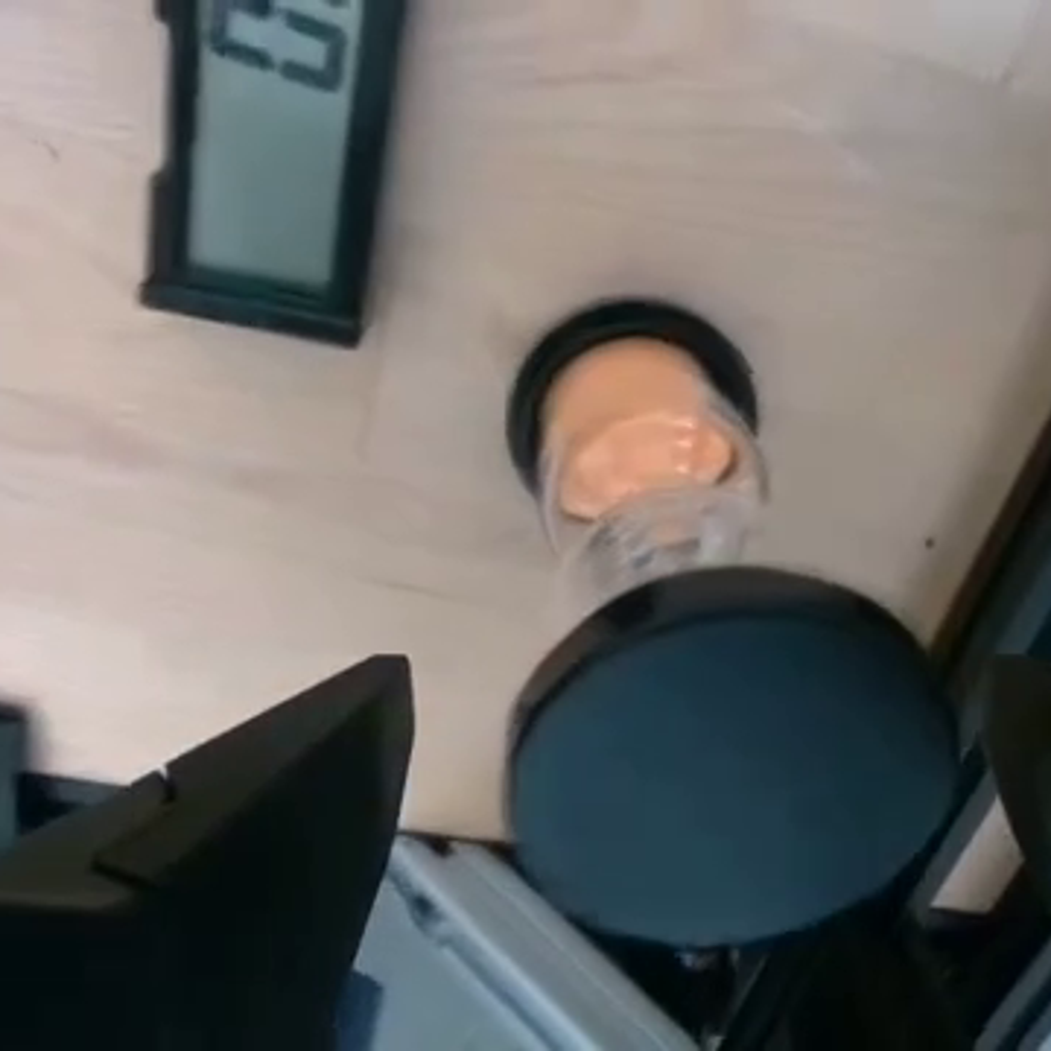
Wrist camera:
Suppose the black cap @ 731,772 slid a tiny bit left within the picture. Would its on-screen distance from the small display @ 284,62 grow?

no

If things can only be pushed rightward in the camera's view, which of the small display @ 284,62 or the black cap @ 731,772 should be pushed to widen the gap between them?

the black cap

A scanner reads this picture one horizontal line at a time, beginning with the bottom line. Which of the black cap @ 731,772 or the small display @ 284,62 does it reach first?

the black cap

